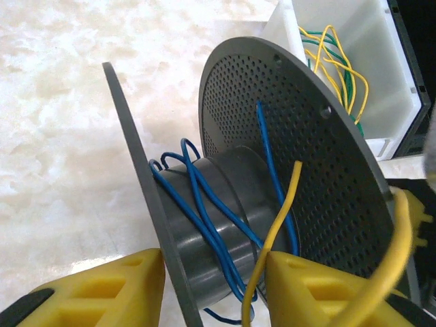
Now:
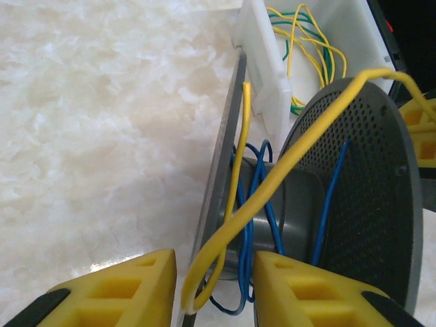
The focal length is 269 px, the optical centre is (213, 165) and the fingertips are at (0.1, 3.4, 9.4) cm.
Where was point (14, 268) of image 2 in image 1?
[1, 270]
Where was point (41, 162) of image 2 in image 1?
[43, 157]
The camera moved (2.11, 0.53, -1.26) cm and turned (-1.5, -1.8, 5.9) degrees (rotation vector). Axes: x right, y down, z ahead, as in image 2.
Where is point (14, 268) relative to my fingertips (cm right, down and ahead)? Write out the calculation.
Same point in image 1: (1, 270)
Lens distortion: small
Without the rotation = (1, 270) rotated by (1.5, 1.8, -5.9) degrees = (28, 280)
Parallax in x = 28 - 14 = 14 px
Pixels from centre = 28 - 213 = -185 px
Depth = (focal length * move right - pixels from centre * move ahead) / parallax = (269 * 2.11 - (-185) * (-1.26)) / 14 = (567.59 - 233.1) / 14 = 334.49 / 14 = 23.9 cm
Right of the camera: about -17.9 cm
Down from the camera: about 9.2 cm
From the fingertips = (right, down, depth) - fingertips = (-17.9, 9.2, 23.9) - (0.1, 3.4, 9.4) = (-18.0, 5.8, 14.5) cm
Between the fingers? no
